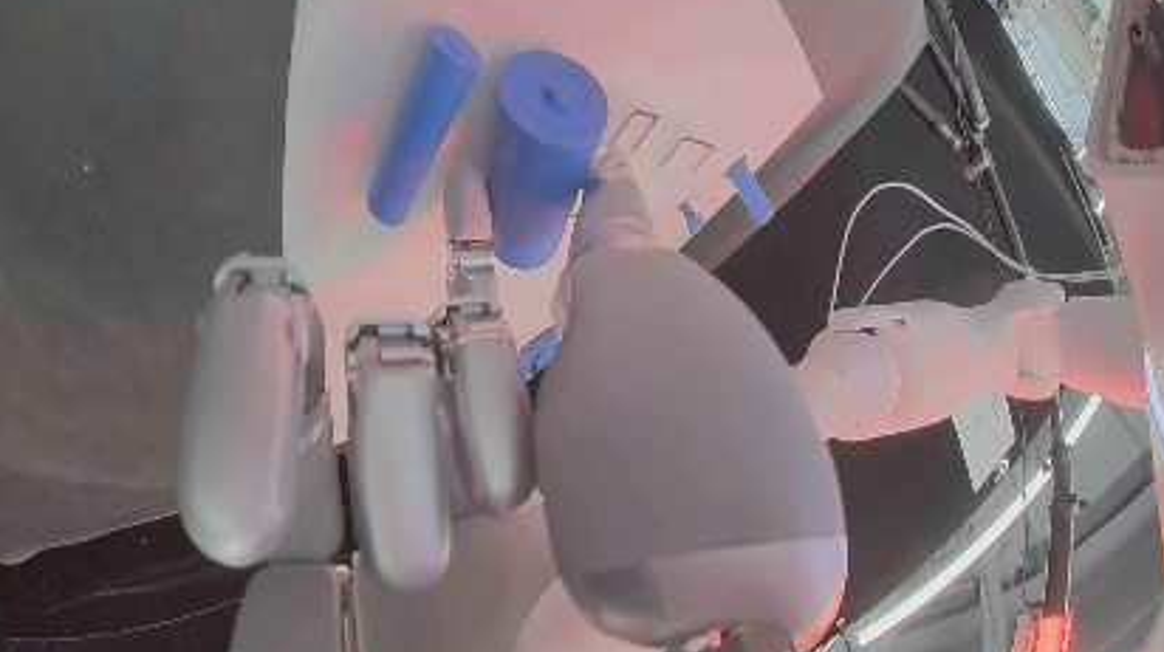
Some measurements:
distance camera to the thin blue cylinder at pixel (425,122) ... 0.088 m
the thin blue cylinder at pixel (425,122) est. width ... 0.013 m
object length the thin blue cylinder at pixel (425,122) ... 0.048 m
